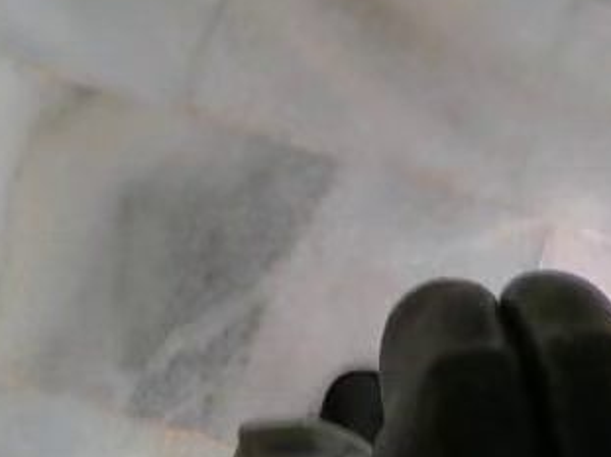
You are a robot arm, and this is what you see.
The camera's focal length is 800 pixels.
Input: What's the 3D distance the surface at (x=59, y=150) to the surface at (x=498, y=248)? Tell me briefly.
Output: Somewhere around 36.3 cm.
Input: For this image, determine the depth of the surface at (x=183, y=83). Tell me briefly.
Output: Its depth is about 67.2 cm.
Input: Estimate the distance from the camera to the surface at (x=217, y=424). Tell me briefly.
Output: Its depth is about 64.9 cm.
Input: Kindly provide the distance between the surface at (x=217, y=424) and the surface at (x=187, y=53). Tell me briefly.
Output: Close to 30.1 cm.
